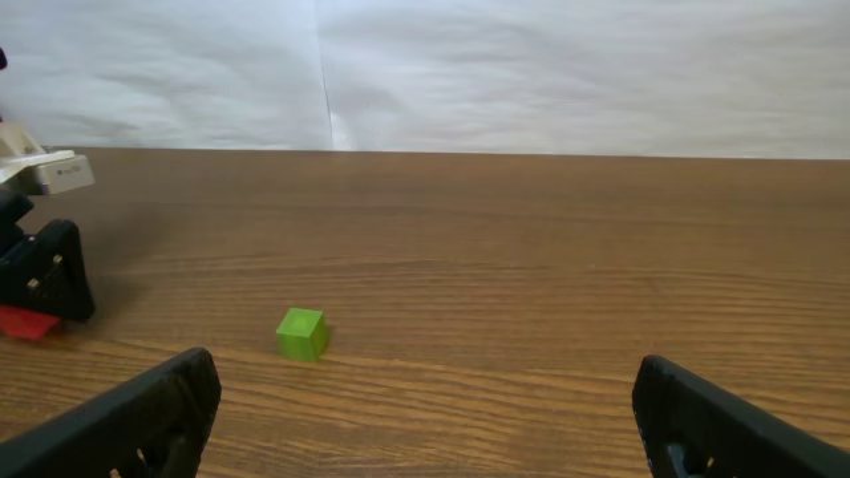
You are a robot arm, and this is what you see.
1. how much further does the gripper need to advance to be level with the green cube
Around 17.0 cm.
2. Give me the side offset to the green cube, measured from the fingertips.
Left 9.1 cm.
